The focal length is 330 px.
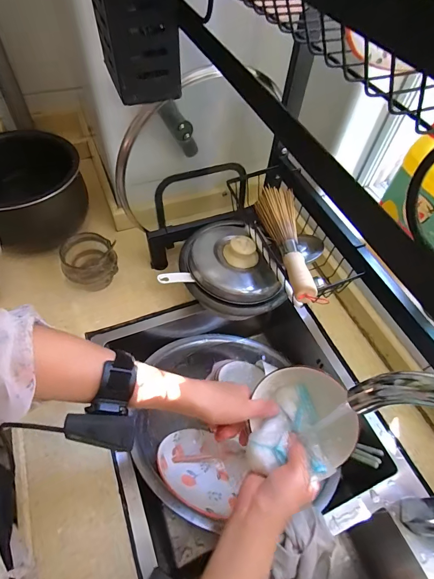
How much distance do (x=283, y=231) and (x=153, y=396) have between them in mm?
288

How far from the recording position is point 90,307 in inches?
23.87

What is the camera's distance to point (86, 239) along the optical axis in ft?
1.955

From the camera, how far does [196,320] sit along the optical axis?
70.6 cm

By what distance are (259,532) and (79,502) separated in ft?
0.831

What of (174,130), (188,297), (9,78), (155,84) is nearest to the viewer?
(155,84)

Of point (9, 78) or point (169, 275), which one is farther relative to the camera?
point (9, 78)

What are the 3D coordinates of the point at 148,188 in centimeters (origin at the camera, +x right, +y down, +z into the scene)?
(-14.0, -20.7, 66.8)

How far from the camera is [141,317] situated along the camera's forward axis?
0.598 m

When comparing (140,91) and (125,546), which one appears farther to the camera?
(125,546)

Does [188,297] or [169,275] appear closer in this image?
[169,275]

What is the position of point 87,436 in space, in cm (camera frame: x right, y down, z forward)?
(-13.1, 14.9, 33.0)

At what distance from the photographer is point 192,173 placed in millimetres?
609

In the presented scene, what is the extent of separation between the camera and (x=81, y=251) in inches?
23.48

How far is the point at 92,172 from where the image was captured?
2.935 feet

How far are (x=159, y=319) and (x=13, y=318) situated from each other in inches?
12.24

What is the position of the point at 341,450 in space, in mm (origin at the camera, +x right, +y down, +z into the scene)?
(144, 186, 376)

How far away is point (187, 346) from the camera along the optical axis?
672 mm

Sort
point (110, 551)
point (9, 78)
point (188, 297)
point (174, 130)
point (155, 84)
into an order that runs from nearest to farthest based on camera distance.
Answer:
point (155, 84)
point (110, 551)
point (174, 130)
point (188, 297)
point (9, 78)

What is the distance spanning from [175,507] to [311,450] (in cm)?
19.3

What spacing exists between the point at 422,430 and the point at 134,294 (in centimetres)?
54.2

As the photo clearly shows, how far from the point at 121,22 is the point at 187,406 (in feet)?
1.145

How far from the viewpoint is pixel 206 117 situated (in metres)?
0.628
